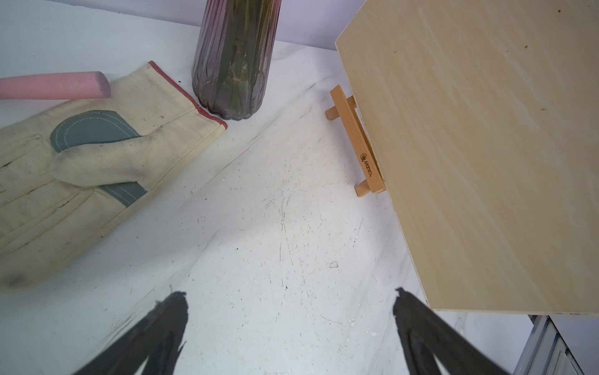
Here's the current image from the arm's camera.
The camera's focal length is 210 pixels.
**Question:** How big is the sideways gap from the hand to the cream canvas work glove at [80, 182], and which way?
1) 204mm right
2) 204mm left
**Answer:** 2

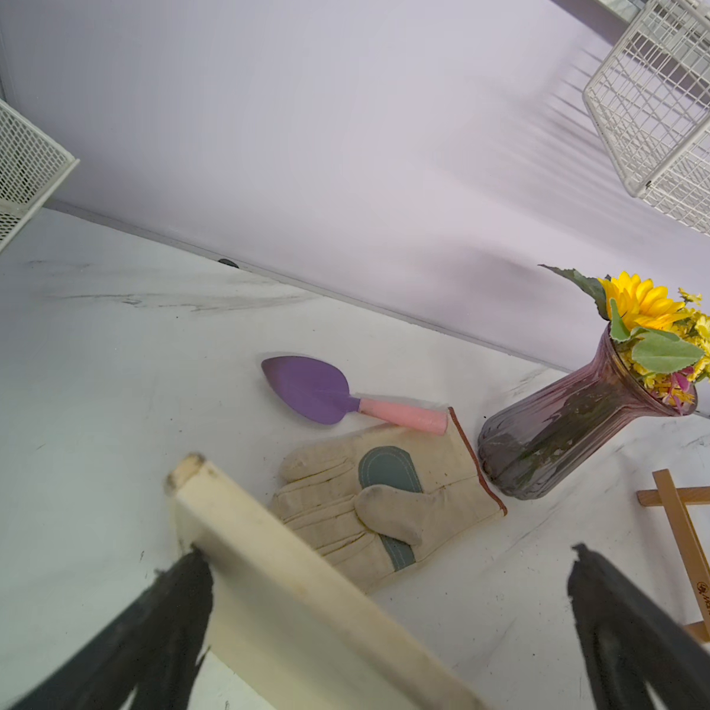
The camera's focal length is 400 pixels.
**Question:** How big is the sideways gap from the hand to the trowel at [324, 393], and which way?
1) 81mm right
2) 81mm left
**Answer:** 2

